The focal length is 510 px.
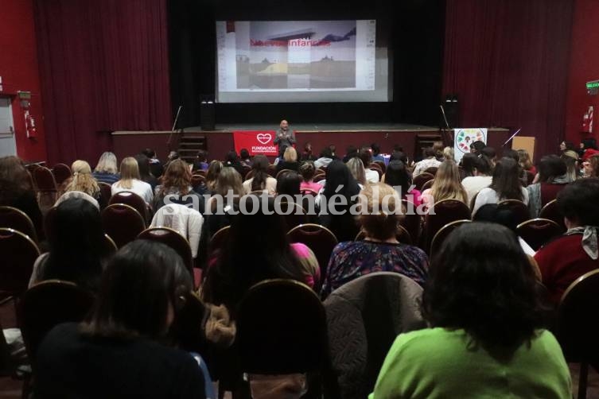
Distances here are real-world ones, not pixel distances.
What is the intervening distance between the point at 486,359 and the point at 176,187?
332 centimetres

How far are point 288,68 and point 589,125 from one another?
7.56m

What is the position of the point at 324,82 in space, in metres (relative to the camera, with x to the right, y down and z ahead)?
(0.71, -3.28, 14.15)

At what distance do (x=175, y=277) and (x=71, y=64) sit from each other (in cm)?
1245

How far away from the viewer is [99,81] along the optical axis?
12281 mm

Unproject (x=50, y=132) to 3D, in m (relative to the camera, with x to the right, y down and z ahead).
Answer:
(-6.09, -1.64, 12.36)

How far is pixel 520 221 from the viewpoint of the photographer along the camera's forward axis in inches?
159

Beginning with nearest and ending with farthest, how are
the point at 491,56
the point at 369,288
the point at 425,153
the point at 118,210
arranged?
the point at 369,288 < the point at 118,210 < the point at 425,153 < the point at 491,56

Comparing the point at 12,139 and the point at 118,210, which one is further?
the point at 12,139

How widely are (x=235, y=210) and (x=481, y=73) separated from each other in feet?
38.2

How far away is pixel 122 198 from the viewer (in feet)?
14.7

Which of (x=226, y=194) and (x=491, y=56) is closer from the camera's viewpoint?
(x=226, y=194)

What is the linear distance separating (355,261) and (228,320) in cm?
61

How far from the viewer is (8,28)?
1045 cm

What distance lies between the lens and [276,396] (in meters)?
2.83

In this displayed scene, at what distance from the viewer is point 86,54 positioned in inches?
477

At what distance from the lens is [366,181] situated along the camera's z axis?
17.0 feet

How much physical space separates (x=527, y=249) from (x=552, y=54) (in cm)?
1149

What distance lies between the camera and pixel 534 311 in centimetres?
117

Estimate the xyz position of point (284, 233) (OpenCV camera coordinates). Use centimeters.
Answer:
(-7, 15, 226)

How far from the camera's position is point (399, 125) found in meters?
14.2

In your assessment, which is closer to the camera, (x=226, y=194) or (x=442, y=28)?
(x=226, y=194)

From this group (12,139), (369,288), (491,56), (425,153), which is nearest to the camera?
(369,288)
